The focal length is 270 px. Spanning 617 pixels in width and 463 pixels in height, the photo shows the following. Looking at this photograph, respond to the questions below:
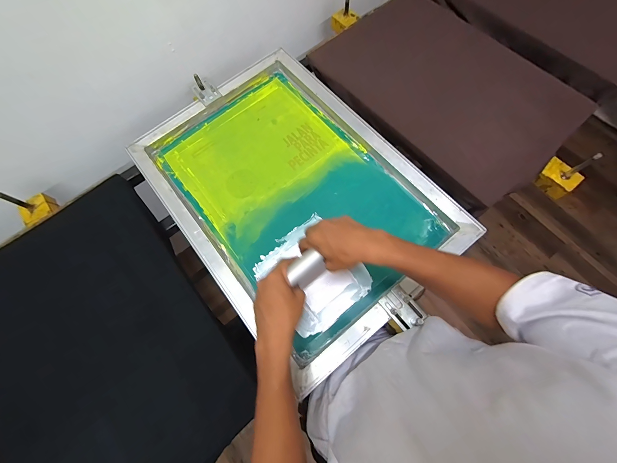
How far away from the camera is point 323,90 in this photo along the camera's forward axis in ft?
2.162

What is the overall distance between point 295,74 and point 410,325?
636 mm

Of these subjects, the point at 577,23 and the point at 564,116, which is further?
the point at 577,23

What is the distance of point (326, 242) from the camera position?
0.387 meters

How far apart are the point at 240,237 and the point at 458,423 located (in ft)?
1.518

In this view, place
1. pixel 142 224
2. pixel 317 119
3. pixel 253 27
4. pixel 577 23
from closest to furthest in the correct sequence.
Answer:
pixel 142 224
pixel 317 119
pixel 253 27
pixel 577 23

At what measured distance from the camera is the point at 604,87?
26.85 inches

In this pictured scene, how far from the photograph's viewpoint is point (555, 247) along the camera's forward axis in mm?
1445

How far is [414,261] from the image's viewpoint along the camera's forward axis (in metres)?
0.355

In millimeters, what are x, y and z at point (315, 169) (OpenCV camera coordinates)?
(15, -141, 614)

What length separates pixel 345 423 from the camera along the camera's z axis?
0.353 metres

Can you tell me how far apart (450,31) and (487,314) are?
79.0cm

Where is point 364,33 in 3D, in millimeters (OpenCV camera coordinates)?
(165, -588, 802)

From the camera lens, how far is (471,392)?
0.256 meters

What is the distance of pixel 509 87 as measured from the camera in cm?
70.4

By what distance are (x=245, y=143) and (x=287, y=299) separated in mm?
429

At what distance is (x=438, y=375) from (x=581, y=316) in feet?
0.495

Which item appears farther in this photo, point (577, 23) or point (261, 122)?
point (577, 23)

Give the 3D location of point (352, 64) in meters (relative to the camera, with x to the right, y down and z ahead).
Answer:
(0.138, -0.527, 0.853)

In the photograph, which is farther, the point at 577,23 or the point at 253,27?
the point at 577,23

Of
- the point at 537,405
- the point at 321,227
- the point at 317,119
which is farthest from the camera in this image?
the point at 317,119

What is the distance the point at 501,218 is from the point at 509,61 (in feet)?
3.240

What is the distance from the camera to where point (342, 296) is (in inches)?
20.73
